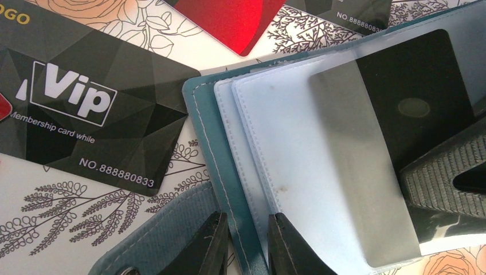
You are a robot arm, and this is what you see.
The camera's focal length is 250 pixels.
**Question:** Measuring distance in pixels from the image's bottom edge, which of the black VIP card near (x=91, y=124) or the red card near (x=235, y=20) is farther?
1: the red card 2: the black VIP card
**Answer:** 1

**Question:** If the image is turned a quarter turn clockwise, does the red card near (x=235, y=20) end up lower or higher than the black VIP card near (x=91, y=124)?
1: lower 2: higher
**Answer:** 1

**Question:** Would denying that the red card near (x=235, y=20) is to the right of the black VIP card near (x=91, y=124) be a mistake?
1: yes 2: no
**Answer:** 1

